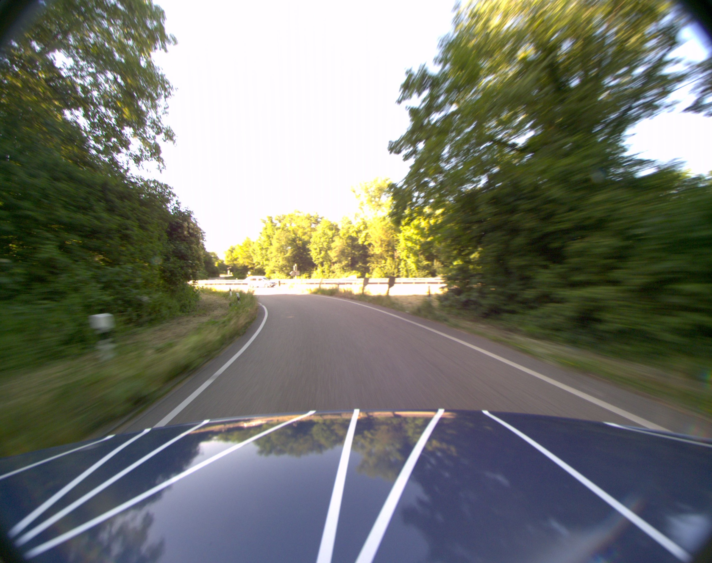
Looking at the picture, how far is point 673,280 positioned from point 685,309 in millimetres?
475

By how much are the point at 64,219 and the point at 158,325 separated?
4337 millimetres

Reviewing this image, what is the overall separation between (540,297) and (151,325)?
1342 centimetres

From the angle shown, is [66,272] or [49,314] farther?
[66,272]

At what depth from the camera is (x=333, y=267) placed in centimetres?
6893

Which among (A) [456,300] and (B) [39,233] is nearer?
(B) [39,233]

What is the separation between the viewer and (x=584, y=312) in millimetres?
4708

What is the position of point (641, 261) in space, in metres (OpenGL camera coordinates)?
(5.26, 0.42, -4.63)

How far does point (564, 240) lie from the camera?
19.2 ft

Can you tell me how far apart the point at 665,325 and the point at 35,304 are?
13.6m

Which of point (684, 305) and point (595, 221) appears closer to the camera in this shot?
point (684, 305)

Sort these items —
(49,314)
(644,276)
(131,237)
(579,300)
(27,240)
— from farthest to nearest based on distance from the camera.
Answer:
(131,237), (27,240), (49,314), (579,300), (644,276)

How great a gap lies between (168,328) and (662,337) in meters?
13.7

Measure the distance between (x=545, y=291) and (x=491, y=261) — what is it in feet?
5.00

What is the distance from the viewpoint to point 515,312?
724 centimetres

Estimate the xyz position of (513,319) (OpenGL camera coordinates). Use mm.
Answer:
(4865, -1097, -7803)

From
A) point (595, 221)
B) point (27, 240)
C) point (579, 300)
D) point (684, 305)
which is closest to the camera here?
point (684, 305)

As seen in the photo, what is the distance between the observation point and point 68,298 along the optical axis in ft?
21.9

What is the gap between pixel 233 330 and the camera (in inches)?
294

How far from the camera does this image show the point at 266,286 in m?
38.9

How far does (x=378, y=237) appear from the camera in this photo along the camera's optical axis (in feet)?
201

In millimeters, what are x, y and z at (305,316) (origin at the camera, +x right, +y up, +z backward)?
(-2431, -1496, -11718)

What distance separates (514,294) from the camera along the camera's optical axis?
7.31 metres
